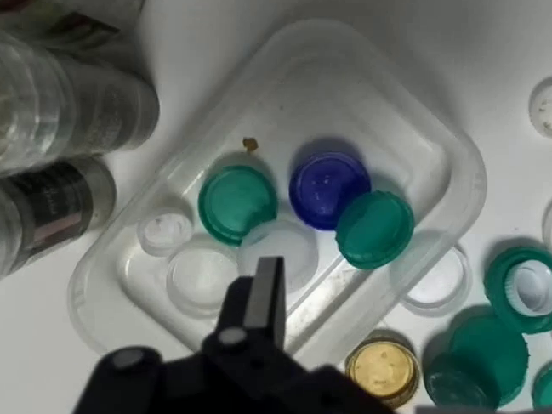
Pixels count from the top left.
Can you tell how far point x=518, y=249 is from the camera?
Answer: 28.7 cm
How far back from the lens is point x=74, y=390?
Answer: 32.9 cm
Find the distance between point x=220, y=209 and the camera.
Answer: 29.4 cm
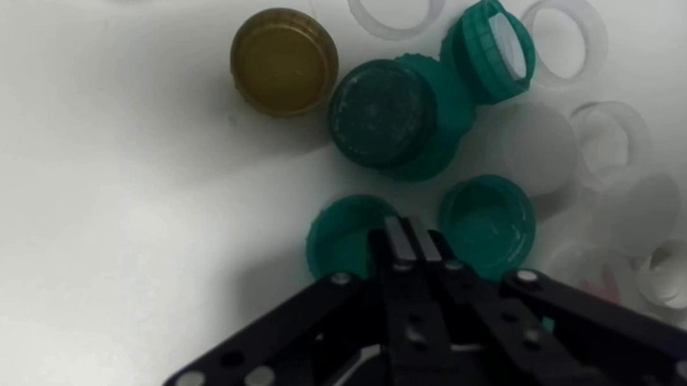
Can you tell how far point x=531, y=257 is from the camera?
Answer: 19.5 cm
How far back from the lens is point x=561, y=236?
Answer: 20.0 cm
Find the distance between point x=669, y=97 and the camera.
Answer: 22.4 cm
